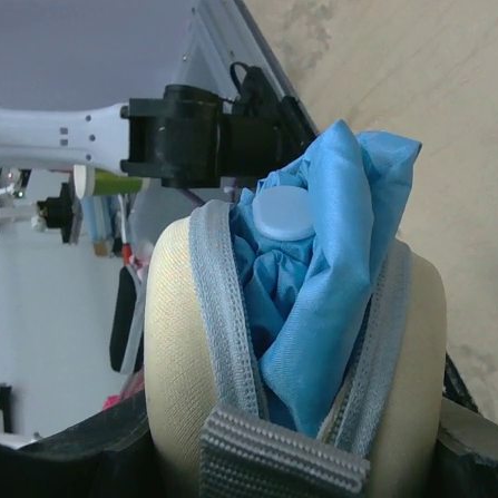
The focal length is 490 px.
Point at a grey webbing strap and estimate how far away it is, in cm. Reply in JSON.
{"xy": [264, 461], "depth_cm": 7.5}
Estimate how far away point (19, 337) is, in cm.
243.7
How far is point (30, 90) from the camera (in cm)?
67.4
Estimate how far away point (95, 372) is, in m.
2.492
